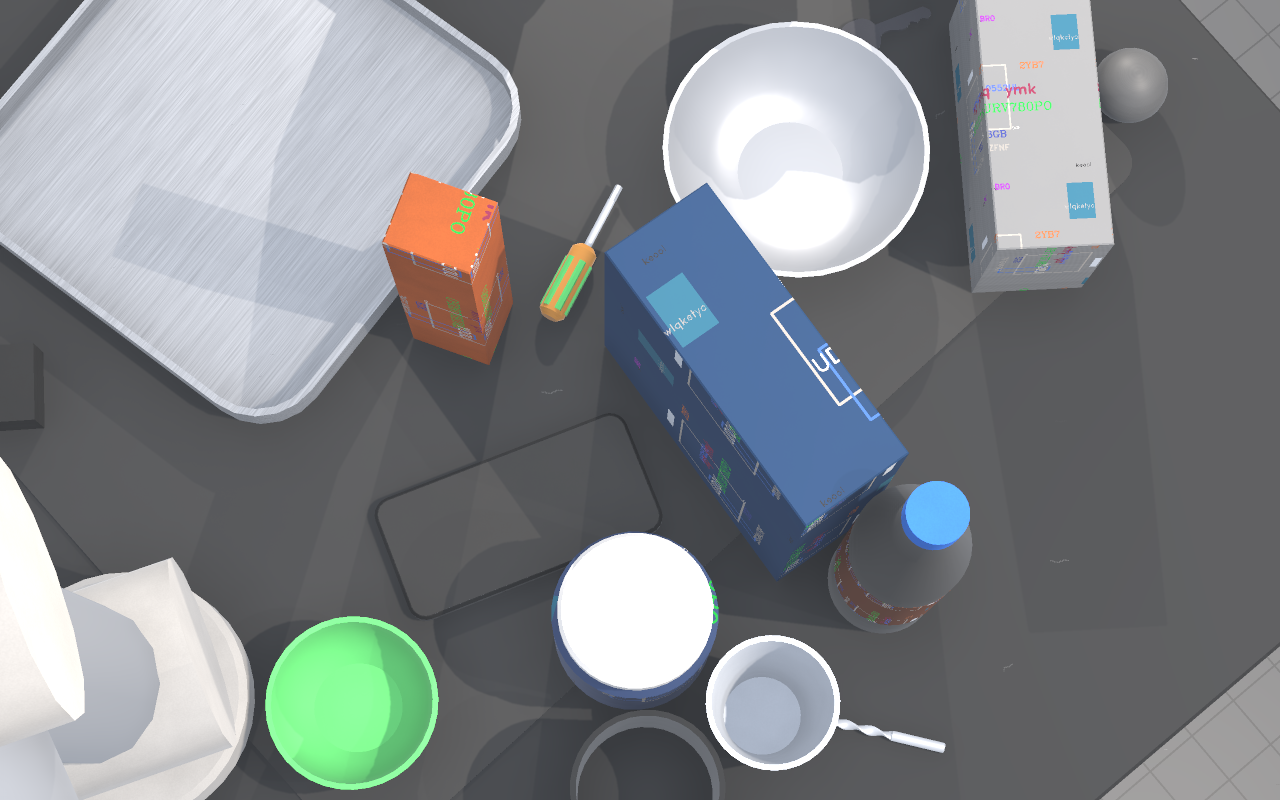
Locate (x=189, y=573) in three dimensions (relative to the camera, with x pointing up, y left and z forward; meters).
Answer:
(-0.096, 0.250, 1.322)

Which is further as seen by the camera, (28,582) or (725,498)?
(725,498)

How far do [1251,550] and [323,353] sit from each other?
53.3cm

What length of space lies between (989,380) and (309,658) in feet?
1.350

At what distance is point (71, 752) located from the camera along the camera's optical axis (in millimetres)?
1080

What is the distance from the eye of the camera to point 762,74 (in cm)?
136.6

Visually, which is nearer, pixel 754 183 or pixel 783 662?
pixel 783 662

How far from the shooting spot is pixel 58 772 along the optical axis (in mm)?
867

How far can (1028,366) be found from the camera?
135.4cm

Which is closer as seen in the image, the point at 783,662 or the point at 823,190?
the point at 783,662

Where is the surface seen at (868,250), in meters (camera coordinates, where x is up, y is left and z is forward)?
(0.083, -0.127, 1.319)

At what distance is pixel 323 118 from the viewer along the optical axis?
54.12 inches

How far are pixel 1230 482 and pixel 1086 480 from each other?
0.081 metres

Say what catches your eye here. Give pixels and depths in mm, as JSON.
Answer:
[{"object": "bowl", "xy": [801, 144], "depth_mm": 1374}, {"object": "box", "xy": [1030, 143], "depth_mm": 1284}]

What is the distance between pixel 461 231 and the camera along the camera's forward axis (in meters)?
1.158

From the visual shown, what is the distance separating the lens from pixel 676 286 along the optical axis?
1156 millimetres

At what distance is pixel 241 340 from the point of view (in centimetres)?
134.7

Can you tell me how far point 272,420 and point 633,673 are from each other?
0.881 ft
